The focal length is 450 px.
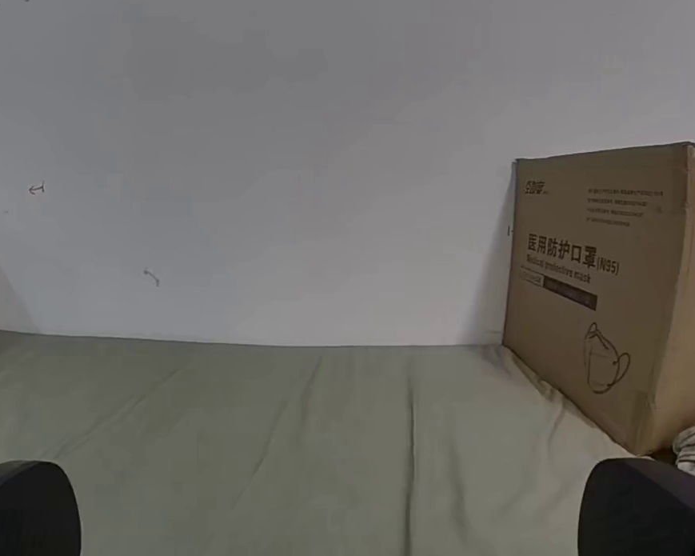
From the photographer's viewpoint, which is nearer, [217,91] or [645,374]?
[645,374]

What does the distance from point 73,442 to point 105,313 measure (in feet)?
1.828

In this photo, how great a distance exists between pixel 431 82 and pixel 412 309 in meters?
0.572

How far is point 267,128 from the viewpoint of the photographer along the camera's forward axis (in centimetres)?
102.9

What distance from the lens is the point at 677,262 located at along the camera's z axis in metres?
0.569

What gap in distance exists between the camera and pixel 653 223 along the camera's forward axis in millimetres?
620

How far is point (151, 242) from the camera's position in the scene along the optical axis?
105.4 cm

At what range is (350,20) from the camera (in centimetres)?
99.1

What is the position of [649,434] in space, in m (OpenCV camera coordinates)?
(0.489, 0.257, 0.610)

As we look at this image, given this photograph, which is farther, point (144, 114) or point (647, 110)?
point (647, 110)

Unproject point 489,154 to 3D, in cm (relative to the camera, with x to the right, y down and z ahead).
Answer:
(36.1, -31.0, 109.0)

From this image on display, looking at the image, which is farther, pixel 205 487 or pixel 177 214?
pixel 177 214

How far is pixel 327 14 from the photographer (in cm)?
98.3

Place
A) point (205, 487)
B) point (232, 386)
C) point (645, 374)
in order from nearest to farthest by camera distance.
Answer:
1. point (205, 487)
2. point (645, 374)
3. point (232, 386)

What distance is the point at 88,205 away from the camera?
1019 mm

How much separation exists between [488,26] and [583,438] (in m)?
0.973

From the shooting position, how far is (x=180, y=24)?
3.133 feet

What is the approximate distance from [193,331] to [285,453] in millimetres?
571

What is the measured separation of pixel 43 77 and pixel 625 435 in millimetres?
1521

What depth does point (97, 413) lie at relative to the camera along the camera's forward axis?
2.240 feet

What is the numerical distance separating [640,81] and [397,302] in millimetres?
958

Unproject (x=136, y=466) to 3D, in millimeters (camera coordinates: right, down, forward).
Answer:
(-291, 266, 558)

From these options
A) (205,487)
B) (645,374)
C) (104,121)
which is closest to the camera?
(205,487)
